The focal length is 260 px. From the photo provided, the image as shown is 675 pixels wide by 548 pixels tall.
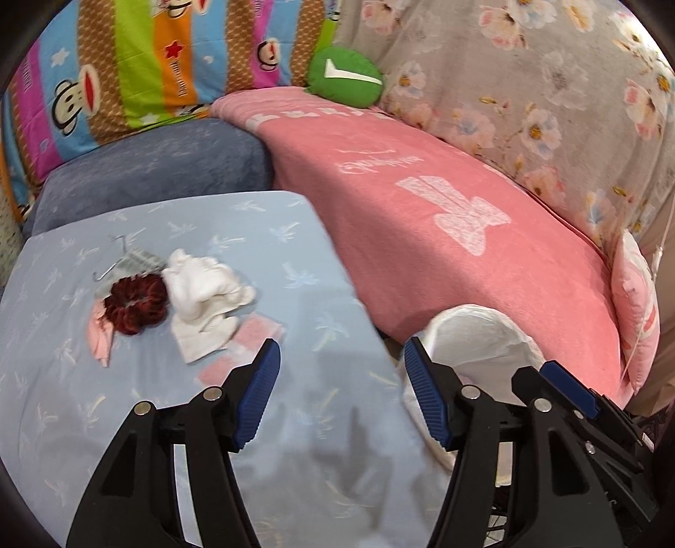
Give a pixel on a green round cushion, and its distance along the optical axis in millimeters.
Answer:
(344,74), 878 millimeters

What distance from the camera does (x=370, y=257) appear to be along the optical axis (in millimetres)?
488

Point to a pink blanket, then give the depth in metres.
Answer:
(443, 236), 0.393 metres

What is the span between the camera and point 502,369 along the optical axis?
0.35 meters

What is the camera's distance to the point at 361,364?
0.26 metres

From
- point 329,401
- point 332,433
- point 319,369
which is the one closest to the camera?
point 332,433

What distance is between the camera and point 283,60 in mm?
763

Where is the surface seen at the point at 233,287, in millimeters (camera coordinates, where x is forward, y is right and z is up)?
(239, -108, -12)

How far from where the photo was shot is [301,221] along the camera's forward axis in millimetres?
405

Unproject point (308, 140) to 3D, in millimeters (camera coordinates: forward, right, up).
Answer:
(547, -82, 317)

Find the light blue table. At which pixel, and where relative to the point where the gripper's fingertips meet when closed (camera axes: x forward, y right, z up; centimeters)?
(295, 422), offset (7.6, -4.3, -9.9)

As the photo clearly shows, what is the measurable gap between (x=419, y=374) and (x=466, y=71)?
3.435 feet

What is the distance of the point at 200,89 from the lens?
0.64 metres

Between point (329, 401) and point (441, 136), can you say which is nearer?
point (329, 401)

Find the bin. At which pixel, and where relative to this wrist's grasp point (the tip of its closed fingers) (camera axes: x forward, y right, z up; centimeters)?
[477,333], offset (22.8, 20.9, -5.6)

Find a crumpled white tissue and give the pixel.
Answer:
(203, 291)

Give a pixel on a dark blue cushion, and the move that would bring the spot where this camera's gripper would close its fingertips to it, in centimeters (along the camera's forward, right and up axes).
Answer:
(160, 169), offset (34.0, -43.8, 29.0)

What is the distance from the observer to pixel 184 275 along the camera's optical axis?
0.23 metres

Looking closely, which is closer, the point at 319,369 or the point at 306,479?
the point at 306,479

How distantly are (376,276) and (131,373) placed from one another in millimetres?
425

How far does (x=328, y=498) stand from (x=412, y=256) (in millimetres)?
363

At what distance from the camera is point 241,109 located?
0.68m
